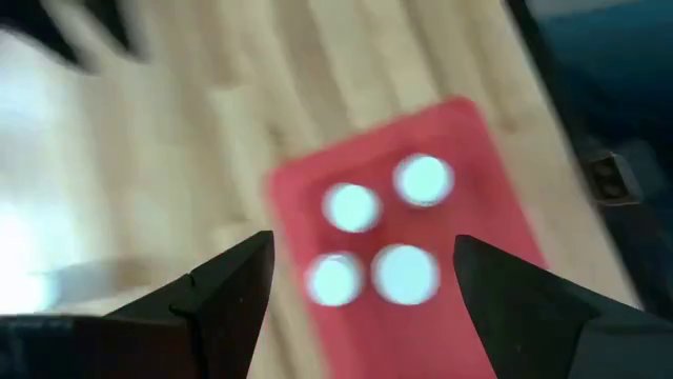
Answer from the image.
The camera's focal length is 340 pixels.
From the viewpoint of this photo, the spot at column 284, row 35 is 0.363 m away.
As far as I can tell, the spot at column 580, row 126 is 0.315 m from the camera.
The estimated depth of the spot at column 595, row 286 from the camera is 0.303 m.
The camera sees the spot at column 273, row 230 at a depth of 0.346 m.
